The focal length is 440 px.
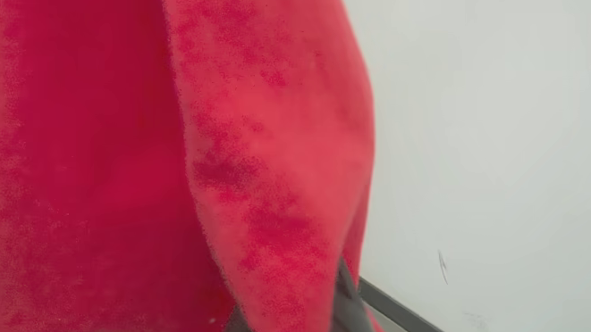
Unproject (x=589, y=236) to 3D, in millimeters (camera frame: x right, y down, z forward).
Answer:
(421, 101, 639)

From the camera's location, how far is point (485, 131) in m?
0.728

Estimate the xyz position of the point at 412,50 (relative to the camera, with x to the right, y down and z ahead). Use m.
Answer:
(0.194, -0.187, 0.800)

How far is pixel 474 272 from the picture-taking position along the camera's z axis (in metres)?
0.774

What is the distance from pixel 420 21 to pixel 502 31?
13.6 cm

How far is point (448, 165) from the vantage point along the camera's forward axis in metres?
0.781

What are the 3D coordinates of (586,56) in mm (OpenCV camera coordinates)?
(375, -138, 619)

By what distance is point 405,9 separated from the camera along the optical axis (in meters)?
0.798

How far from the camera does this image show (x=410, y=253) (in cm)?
86.3

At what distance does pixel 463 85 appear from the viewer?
0.745 metres

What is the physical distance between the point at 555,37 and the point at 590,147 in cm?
15.4

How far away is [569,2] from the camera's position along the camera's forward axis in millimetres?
626

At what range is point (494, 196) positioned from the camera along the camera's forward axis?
73.0 centimetres

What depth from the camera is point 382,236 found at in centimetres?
90.6
